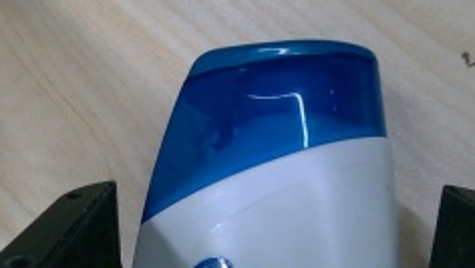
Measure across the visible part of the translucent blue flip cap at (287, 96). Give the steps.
True span: about 4.6 cm
Opposite edges: (164, 140), (375, 66)
Span in the image = sqrt((375 - 164)^2 + (140 - 66)^2) = 224 px
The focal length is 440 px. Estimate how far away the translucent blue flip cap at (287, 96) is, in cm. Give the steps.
Depth = focal length * true span / span in the image = 440 * 4.6 / 224 = 9.0 cm
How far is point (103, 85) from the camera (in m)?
0.126
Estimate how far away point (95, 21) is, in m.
0.130
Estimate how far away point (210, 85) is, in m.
0.090
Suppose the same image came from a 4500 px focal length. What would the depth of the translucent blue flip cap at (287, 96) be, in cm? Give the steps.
Depth = focal length * true span / span in the image = 4500 * 4.6 / 224 = 92.4 cm
